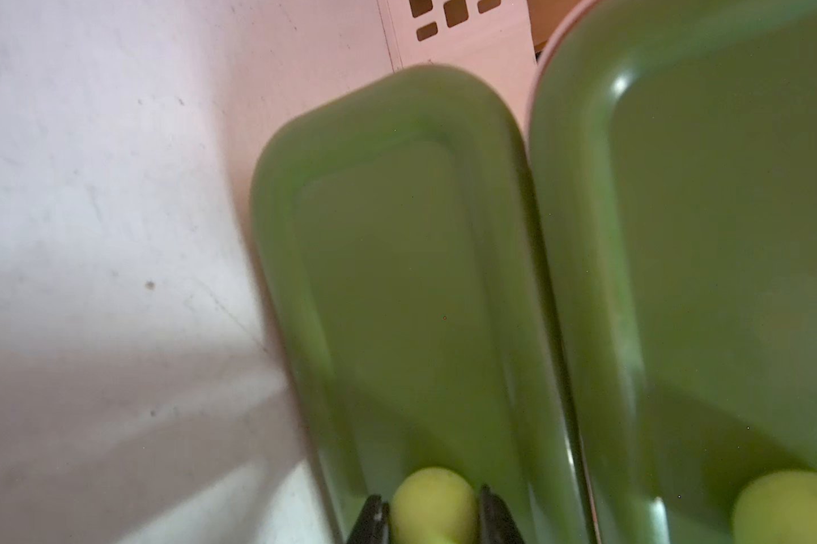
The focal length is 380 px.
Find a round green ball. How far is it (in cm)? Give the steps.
Pixel: (433, 505)
Opposite edges: (390, 527), (478, 524)
Size in pixels = √((478 − 390)² + (527 − 524)²) = 88 px
Physical size ≈ 1.9 cm
Depth = focal length × physical size ÷ size in pixels = 380 × 1.9 ÷ 88 = 8.2 cm
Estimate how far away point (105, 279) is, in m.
0.068
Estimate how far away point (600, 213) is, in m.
0.070
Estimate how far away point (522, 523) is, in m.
0.089
